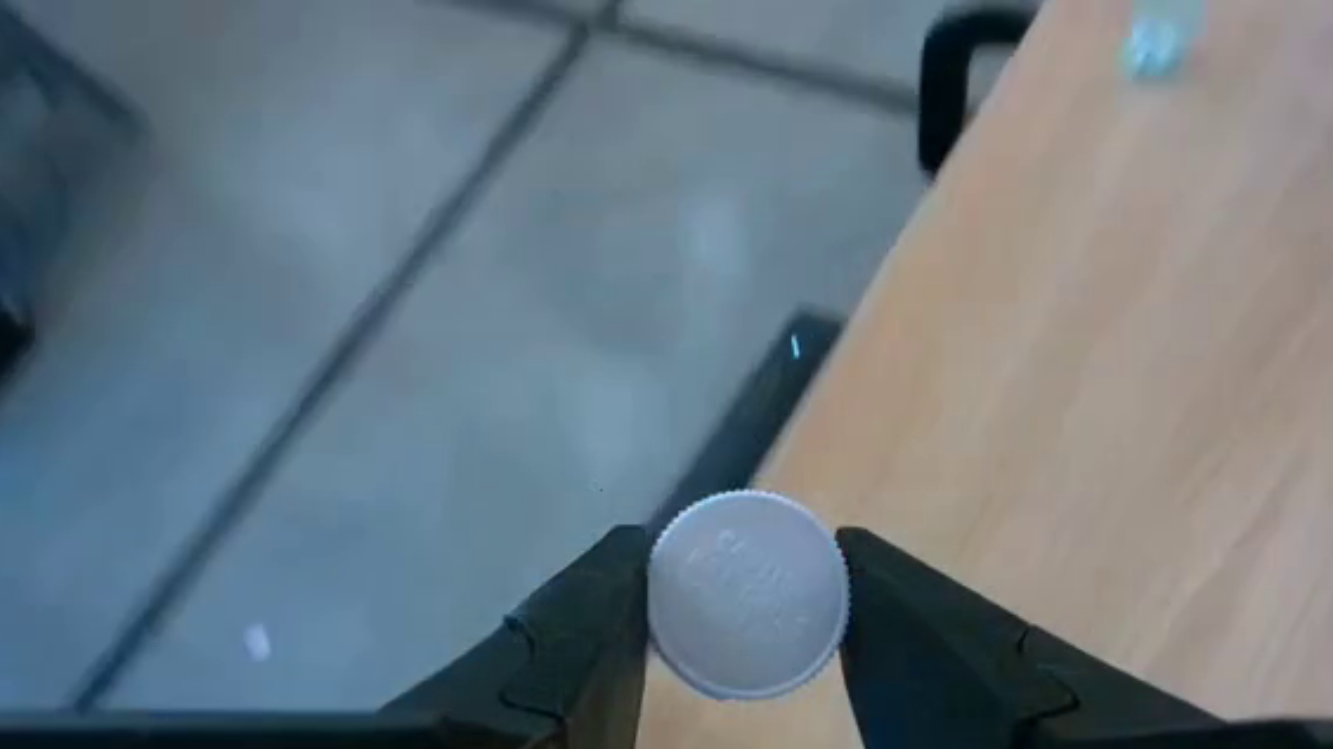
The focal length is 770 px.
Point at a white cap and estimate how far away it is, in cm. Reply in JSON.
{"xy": [750, 603], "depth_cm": 9.2}
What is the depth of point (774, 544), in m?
0.09
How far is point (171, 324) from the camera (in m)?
1.91
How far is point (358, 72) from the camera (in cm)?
207.5
